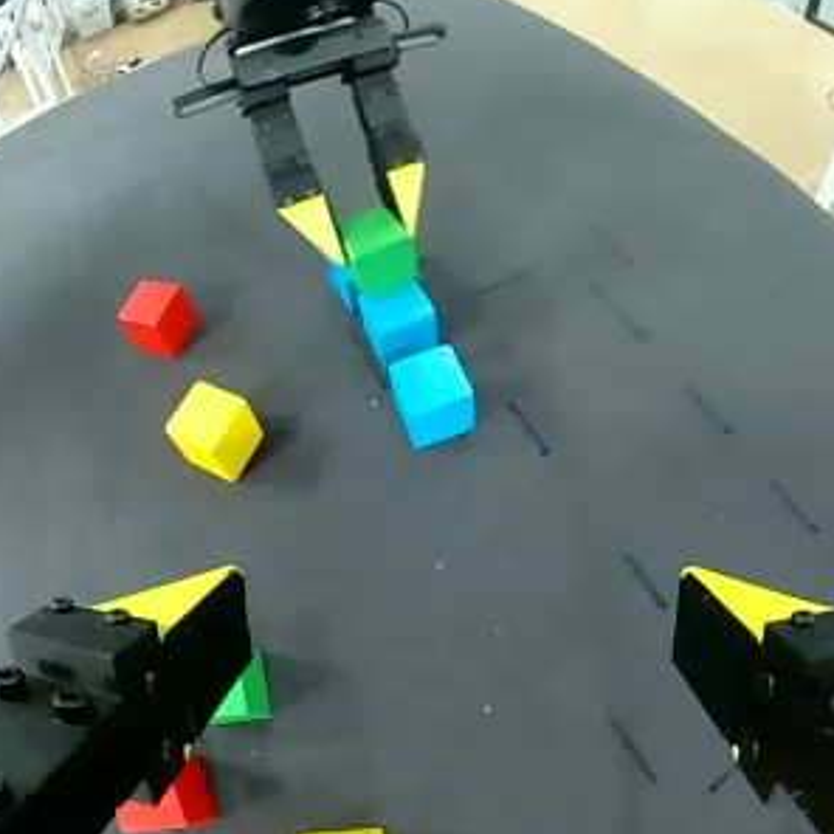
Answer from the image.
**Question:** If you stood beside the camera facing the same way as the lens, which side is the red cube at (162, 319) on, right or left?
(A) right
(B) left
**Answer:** B

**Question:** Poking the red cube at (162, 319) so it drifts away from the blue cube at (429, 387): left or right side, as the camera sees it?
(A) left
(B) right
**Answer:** B

